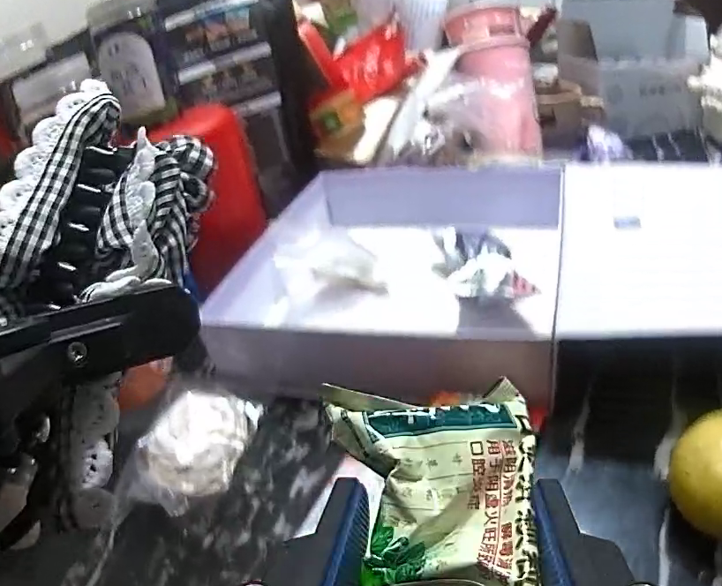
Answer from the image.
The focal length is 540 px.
Q: How far does the camera sit from the spot at (205, 294)? I need it in mm.
A: 438mm
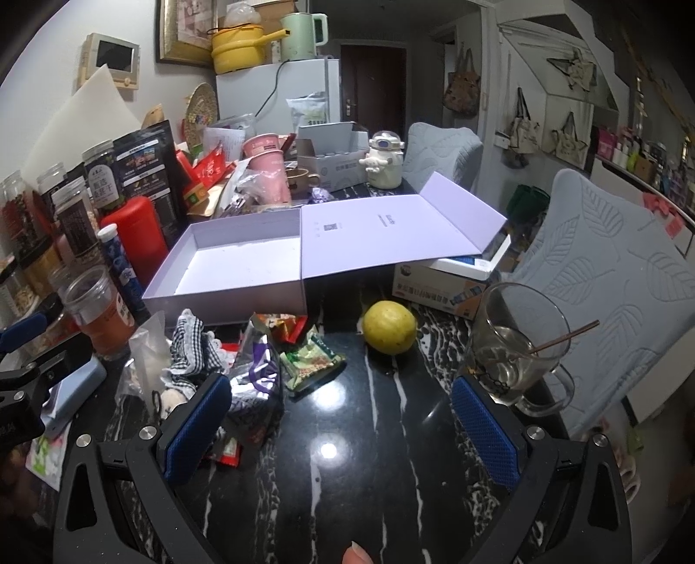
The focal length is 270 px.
Q: How far does the camera sit from the spot at (511, 303)? I need it in mm.
A: 209mm
